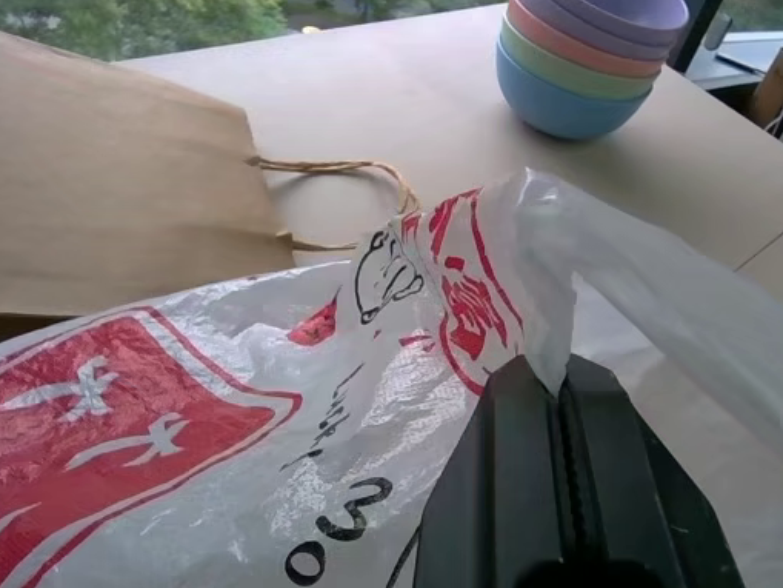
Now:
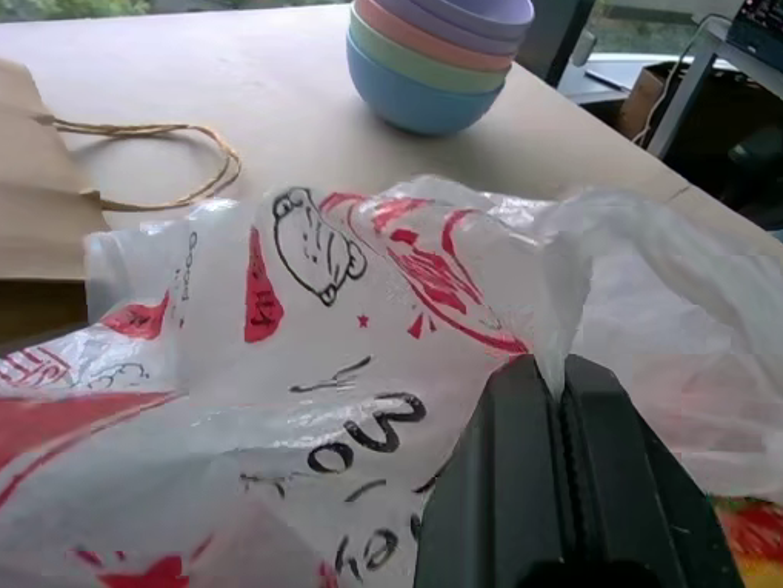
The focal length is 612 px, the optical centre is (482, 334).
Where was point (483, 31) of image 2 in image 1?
[637, 38]
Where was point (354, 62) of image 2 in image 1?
[503, 69]
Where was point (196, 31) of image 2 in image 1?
[353, 42]
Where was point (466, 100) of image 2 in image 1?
[613, 106]
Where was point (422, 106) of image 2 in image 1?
[568, 113]
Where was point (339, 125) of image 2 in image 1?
[485, 131]
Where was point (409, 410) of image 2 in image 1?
hidden
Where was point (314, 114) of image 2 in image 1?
[462, 121]
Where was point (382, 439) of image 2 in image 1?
hidden
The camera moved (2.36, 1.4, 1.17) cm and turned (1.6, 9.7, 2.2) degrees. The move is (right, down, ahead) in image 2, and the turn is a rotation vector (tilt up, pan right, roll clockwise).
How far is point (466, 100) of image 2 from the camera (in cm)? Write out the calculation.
Match in image 1: (613, 106)
Lens distortion: small
With the camera's turn undone = (613, 106) rotated by (-1.6, -9.7, -2.2) degrees = (499, 127)
Parallax in x = 499 − 466 = 33 px
Pixels from centre = 499 − 482 = 17 px
Depth = (focal length × move right − pixels from centre × move ahead) / parallax = (612 × 2.36 − 17 × 1.17) / 33 = (1444.32 − 19.89) / 33 = 1424.43 / 33 = 43.2 cm
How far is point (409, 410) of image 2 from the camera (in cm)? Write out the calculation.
Match in image 1: hidden, so can't triangulate
Depth by eye ≈ 11.2 cm
